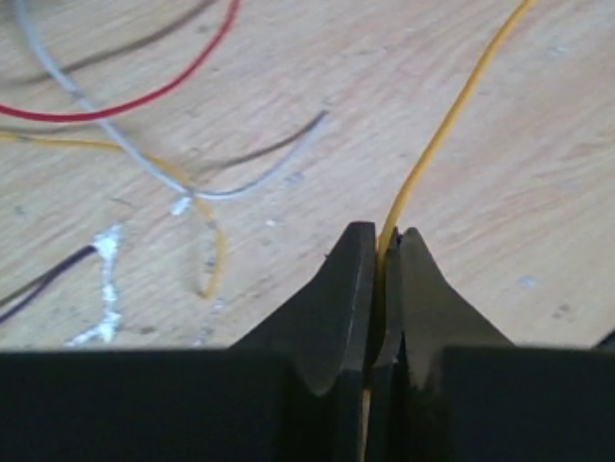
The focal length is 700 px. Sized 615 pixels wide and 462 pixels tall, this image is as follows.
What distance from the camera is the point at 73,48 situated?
19.1 centimetres

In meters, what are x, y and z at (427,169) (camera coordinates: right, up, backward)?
(0.048, 0.024, -0.273)

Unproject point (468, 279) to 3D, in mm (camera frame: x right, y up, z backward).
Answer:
(72, -22, -310)

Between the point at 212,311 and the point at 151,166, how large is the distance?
0.059 metres

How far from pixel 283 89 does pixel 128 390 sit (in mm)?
199

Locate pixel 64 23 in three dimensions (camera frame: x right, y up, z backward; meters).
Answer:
(-0.064, 0.055, -0.187)

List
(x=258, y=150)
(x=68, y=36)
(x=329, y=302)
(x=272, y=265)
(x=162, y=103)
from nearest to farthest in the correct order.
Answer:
(x=329, y=302), (x=68, y=36), (x=162, y=103), (x=258, y=150), (x=272, y=265)

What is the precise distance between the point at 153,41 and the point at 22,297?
3.27 inches

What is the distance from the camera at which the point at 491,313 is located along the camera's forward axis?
32.8 cm

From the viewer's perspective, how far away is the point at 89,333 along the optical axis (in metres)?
0.227

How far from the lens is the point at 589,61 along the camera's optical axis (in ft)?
0.975

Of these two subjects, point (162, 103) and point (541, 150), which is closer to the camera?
point (162, 103)

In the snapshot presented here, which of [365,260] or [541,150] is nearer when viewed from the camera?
[365,260]

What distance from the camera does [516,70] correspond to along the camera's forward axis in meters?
0.276

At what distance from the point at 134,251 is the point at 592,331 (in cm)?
26.9

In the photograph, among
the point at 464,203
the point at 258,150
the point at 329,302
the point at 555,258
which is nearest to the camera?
the point at 329,302

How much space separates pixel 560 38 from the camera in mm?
282

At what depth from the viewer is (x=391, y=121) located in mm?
254

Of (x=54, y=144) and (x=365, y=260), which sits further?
(x=54, y=144)

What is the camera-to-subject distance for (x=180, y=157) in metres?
0.219

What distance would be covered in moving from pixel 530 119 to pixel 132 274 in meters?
0.175

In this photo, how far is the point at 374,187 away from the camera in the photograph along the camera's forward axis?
0.262 m
